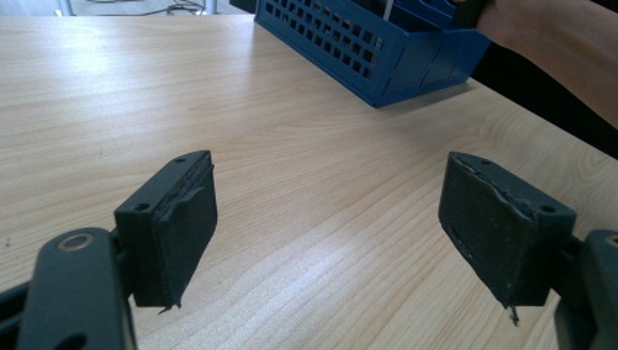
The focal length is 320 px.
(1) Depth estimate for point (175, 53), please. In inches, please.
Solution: 14 in.
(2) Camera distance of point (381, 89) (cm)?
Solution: 35 cm.
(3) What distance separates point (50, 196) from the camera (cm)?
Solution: 19 cm.
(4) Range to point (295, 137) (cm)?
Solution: 29 cm.
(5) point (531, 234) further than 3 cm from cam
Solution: Yes.
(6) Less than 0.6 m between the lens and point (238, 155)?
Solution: Yes.
